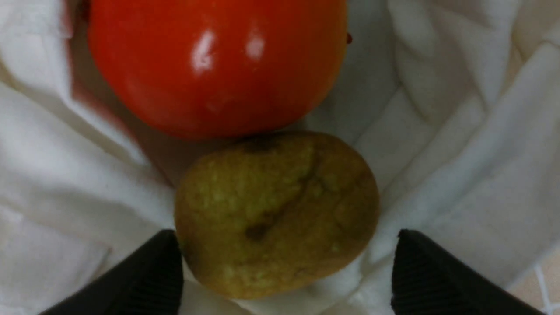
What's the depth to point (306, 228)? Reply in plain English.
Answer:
It's 10.0 cm away.
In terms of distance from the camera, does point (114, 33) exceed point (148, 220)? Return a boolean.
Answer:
False
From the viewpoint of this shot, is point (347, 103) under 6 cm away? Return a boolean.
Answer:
False
